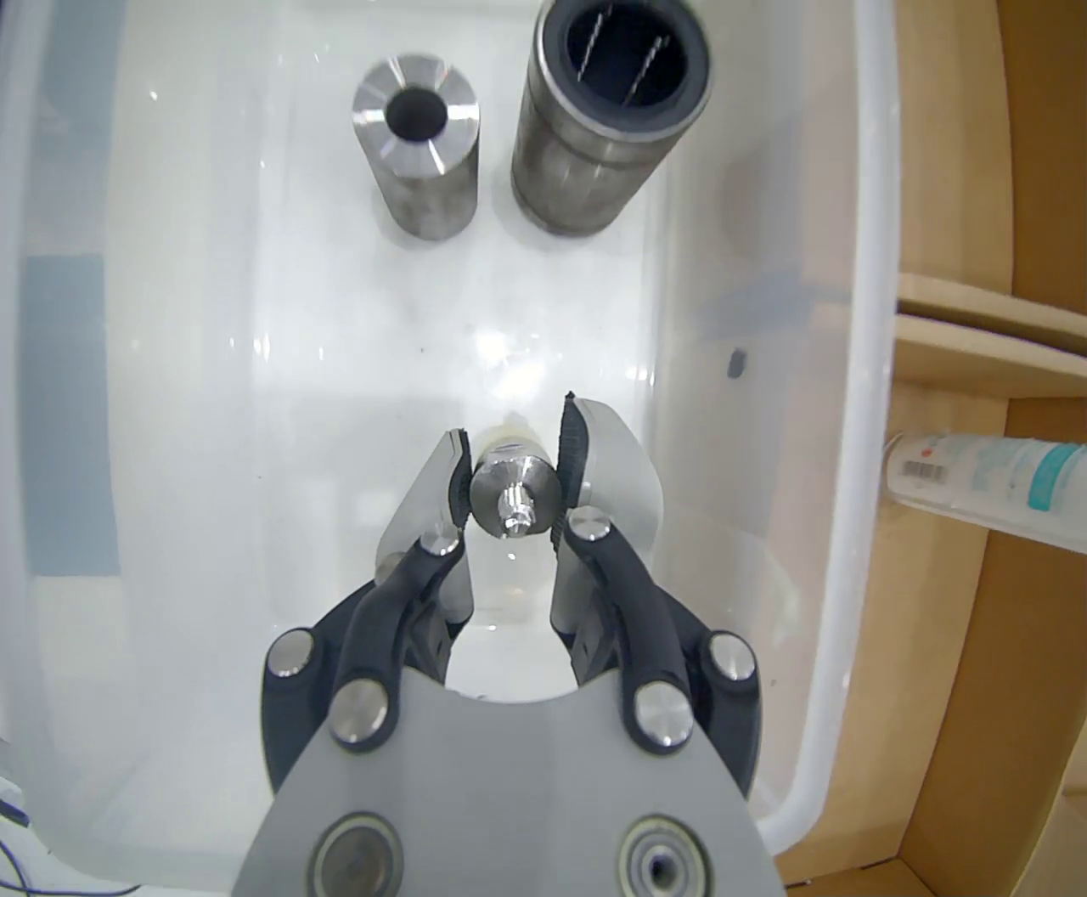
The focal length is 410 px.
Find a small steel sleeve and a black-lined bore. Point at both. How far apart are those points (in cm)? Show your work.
Small steel sleeve: pixel (418, 162), depth ~ 11.9 cm
Black-lined bore: pixel (607, 111), depth ~ 10.5 cm
Offset in the image plane ~ 5.5 cm
Depth offset = 11.9 - 10.5 = 1.4 cm
Total distance = sqrt(offset in the image plane**2 + depth offset**2) = sqrt(5.5**2 + 1.4**2) = 5.7 cm
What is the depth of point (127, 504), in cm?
16.3
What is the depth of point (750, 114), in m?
0.13
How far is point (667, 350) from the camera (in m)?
0.18
